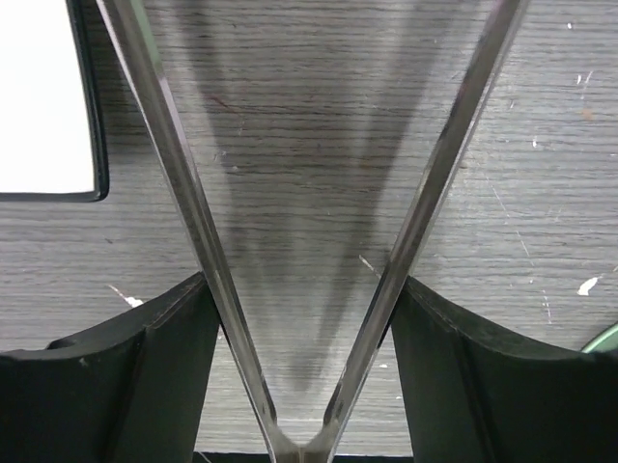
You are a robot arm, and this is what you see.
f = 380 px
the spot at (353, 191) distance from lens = 13.9 centimeters
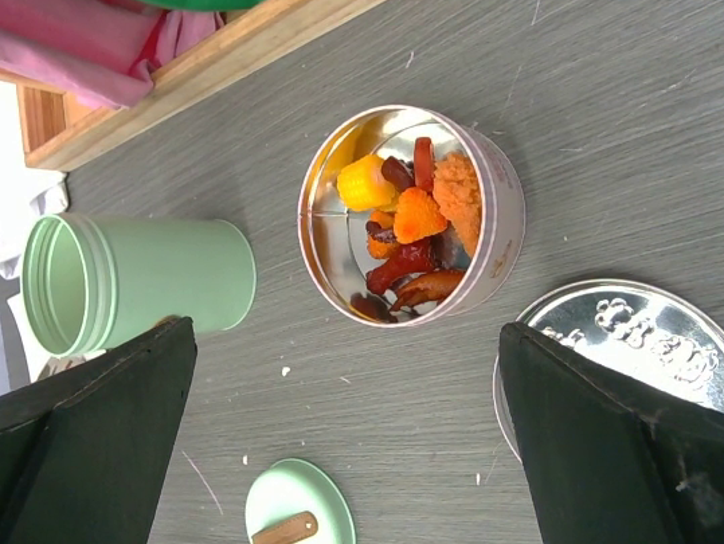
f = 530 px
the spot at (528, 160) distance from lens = 33.4 centimeters
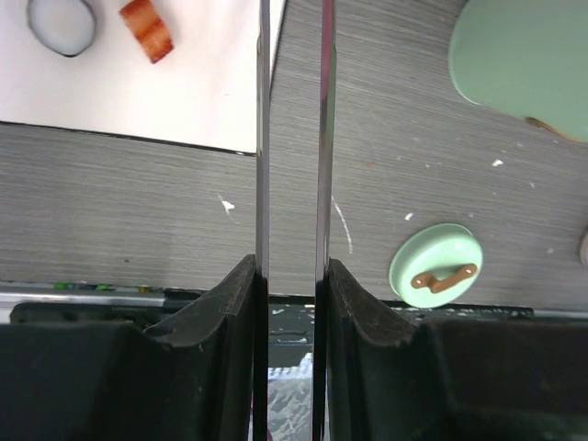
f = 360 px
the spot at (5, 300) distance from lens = 32.1 centimeters
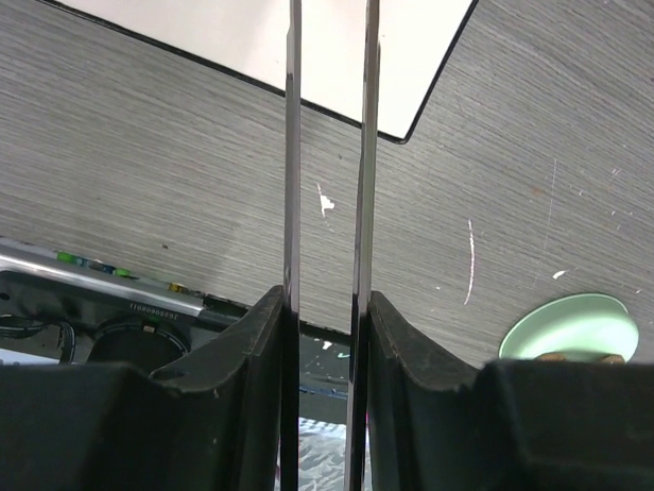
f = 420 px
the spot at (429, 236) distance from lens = 28.0 centimeters
